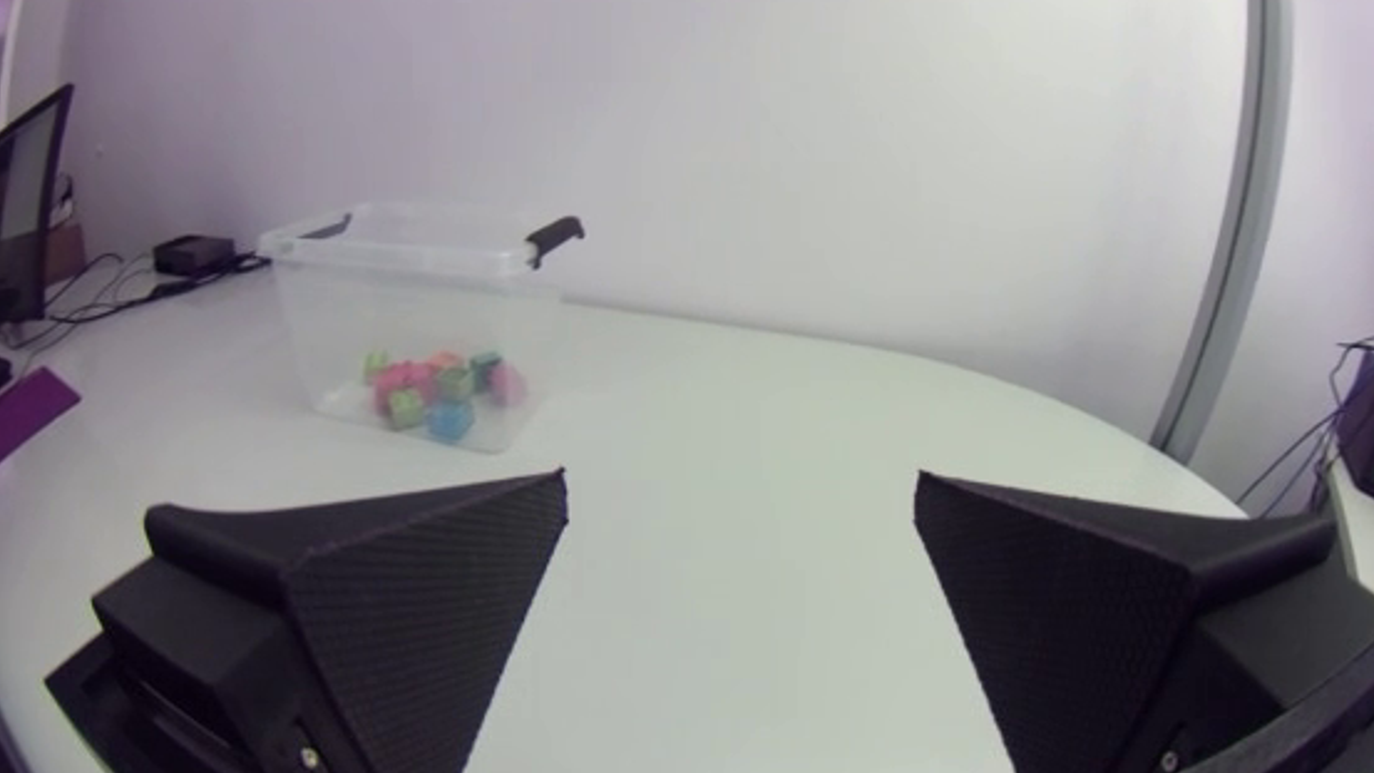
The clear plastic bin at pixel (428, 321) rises 17.9 cm from the table.
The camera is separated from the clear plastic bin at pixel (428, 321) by 38.8 cm.
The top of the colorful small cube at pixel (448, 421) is 3.9 cm above the table.
